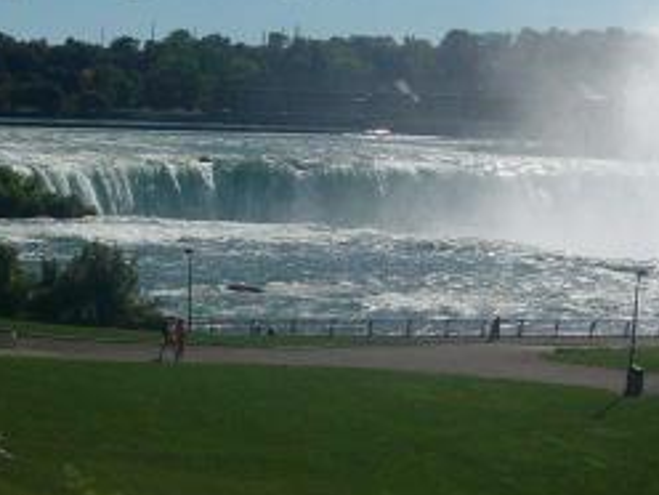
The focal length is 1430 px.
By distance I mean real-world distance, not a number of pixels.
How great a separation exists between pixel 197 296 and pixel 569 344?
19.9 meters

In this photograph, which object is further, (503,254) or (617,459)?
(503,254)

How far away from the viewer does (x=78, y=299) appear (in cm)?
4250

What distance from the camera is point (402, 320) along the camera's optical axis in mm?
50960

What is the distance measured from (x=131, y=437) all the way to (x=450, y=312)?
33.2 metres

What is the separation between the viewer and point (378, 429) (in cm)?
2440

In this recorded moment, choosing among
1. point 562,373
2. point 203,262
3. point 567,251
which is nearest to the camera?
point 562,373

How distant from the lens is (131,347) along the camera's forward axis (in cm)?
3376

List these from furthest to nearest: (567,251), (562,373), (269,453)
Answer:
(567,251) → (562,373) → (269,453)

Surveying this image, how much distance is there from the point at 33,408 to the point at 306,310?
3069 centimetres

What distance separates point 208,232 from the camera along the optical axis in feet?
251

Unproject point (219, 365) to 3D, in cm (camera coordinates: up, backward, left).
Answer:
(-244, -2954, 227)

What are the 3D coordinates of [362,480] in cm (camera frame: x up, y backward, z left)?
(-347, -2140, -50)

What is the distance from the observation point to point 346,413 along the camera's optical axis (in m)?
25.3

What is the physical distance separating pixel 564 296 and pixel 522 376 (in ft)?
94.2

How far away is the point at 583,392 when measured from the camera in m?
29.3

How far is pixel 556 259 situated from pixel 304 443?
51.7m

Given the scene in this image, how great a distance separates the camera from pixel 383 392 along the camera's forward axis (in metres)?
27.5

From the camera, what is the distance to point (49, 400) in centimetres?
2376

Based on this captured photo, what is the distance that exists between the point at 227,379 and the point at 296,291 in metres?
30.4

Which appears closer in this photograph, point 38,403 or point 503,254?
point 38,403

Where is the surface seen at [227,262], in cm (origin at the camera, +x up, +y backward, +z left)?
(-68, -6566, 468)
